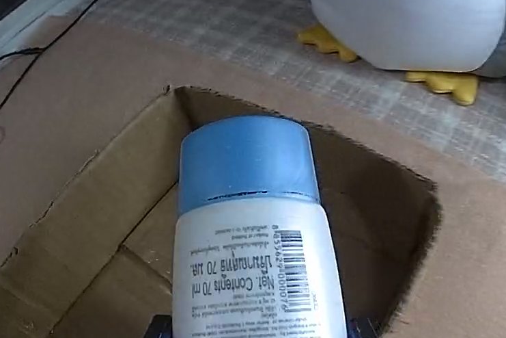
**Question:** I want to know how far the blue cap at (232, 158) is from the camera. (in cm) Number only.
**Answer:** 11.3

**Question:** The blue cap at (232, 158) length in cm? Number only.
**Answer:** 3.8

